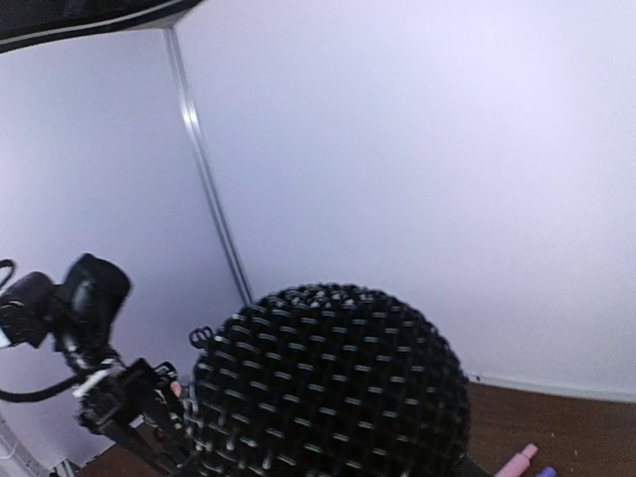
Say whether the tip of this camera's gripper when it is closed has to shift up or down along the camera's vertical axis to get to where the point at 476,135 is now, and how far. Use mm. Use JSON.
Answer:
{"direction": "up", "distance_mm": 212}

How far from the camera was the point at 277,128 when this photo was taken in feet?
2.32

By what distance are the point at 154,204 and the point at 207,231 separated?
182mm

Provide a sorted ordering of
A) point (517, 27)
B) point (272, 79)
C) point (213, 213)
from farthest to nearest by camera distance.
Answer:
point (213, 213)
point (272, 79)
point (517, 27)

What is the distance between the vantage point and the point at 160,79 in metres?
0.76

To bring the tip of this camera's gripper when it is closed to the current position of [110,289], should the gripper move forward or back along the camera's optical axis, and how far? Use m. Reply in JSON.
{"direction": "forward", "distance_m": 0.192}

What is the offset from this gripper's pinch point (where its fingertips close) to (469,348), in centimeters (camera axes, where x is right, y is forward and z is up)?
(30.5, 54.3, -18.1)

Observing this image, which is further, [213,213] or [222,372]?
[213,213]

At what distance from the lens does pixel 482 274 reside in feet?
1.85

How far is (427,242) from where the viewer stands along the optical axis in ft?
1.99

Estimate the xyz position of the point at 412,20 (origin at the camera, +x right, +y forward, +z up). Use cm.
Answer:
(14.4, 45.1, 34.5)

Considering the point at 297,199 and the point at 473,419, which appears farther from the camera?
the point at 297,199

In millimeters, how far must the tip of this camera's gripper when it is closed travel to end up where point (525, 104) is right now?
502

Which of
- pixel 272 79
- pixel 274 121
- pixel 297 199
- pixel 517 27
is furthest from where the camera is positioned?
pixel 297 199

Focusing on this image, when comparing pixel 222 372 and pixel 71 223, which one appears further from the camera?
pixel 71 223

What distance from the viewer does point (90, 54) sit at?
0.60 meters

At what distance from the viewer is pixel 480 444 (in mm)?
471

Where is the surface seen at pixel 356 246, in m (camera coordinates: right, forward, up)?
(0.070, 0.712, -0.023)

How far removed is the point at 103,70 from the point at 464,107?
0.80 meters

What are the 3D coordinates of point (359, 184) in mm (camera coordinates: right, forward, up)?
(70, 646, 100)

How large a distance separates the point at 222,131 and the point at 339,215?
384 mm

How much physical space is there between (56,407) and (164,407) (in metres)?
0.60

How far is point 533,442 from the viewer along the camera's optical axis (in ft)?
1.42

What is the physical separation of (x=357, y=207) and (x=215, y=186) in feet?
1.48

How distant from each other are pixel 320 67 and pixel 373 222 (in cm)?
31.9

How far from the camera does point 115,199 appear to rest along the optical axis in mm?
697

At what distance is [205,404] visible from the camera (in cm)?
6.2
